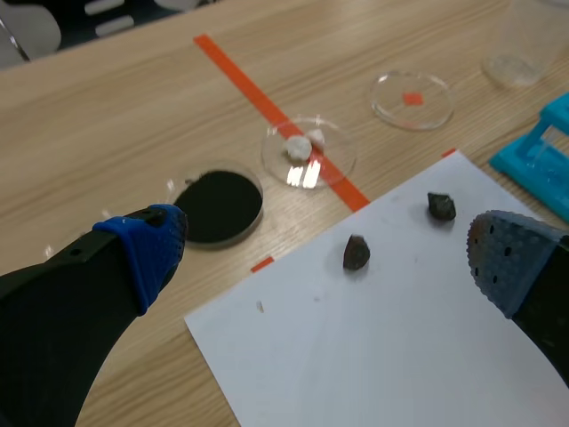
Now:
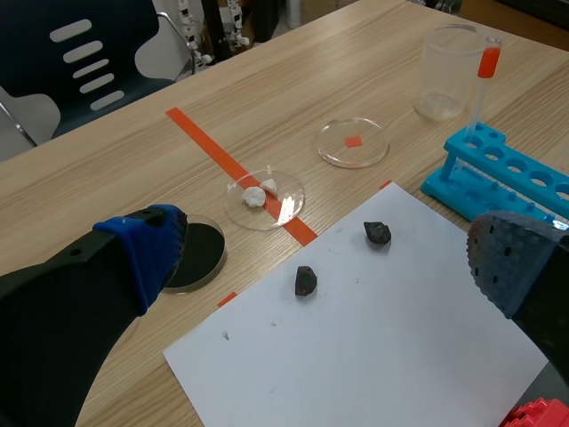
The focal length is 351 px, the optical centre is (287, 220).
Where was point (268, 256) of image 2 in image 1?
[312, 219]
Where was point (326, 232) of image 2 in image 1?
[381, 199]
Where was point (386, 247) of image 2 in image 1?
[450, 224]
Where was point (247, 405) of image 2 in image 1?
[284, 391]
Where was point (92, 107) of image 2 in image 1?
[98, 31]
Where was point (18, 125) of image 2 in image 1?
[12, 39]
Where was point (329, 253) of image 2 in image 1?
[383, 223]
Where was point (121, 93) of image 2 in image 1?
[130, 20]
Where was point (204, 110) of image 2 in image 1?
[238, 42]
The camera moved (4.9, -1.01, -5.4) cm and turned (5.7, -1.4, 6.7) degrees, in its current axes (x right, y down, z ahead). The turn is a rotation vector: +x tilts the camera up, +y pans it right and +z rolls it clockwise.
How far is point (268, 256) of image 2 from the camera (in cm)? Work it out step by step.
Same point in image 1: (312, 219)
Lens distortion: small
With the camera's turn undone = (312, 219) rotated by (-5.7, 1.4, -6.7) degrees = (323, 251)
Shift in x = 323 - 268 = 55 px
Pixels from centre = 323 - 287 = 36 px
Depth = (focal length * move right - pixels from centre * move ahead) / shift = (351 * 4.9 - 36 * (-5.4)) / 55 = (1719.9 - (-194.4)) / 55 = 1914.3 / 55 = 34.8 cm
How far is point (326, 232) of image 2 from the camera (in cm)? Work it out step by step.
Same point in image 1: (381, 199)
Lens distortion: small
With the camera's turn undone = (381, 199) rotated by (-5.7, 1.4, -6.7) degrees = (389, 222)
Shift in x = 389 - 326 = 63 px
Pixels from centre = 389 - 287 = 102 px
Depth = (focal length * move right - pixels from centre * move ahead) / shift = (351 * 4.9 - 102 * (-5.4)) / 63 = (1719.9 - (-550.8)) / 63 = 2270.7 / 63 = 36.0 cm
